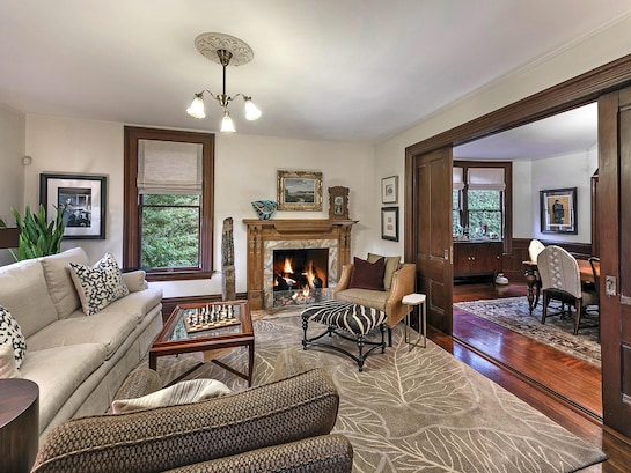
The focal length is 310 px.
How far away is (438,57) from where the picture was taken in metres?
2.41

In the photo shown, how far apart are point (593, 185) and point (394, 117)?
438 centimetres

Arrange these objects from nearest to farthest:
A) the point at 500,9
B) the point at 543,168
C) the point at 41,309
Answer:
the point at 500,9 → the point at 41,309 → the point at 543,168

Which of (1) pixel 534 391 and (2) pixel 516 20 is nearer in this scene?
(2) pixel 516 20

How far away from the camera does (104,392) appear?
2129mm

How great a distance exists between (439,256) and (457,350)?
43.1 inches

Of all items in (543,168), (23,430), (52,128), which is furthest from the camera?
(543,168)

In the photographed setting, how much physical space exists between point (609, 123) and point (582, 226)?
501 centimetres

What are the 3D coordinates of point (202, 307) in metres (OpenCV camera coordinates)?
(-1.11, 0.69, 2.99)

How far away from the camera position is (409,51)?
232 cm

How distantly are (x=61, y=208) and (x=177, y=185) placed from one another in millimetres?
1431

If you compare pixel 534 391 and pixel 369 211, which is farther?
pixel 369 211

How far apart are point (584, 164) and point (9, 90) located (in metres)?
8.61

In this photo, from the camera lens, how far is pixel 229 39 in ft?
7.22

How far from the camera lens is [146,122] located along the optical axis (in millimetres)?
4088

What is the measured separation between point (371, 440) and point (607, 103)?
265 centimetres

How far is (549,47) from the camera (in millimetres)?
2269

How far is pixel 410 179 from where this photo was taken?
164 inches

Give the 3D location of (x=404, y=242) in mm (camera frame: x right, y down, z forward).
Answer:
(1252, 79, 4320)

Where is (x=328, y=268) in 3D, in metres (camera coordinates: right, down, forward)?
(0.21, 0.54, 5.10)

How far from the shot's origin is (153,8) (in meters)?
1.89

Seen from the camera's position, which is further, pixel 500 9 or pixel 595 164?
pixel 595 164

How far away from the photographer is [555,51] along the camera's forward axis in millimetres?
2289
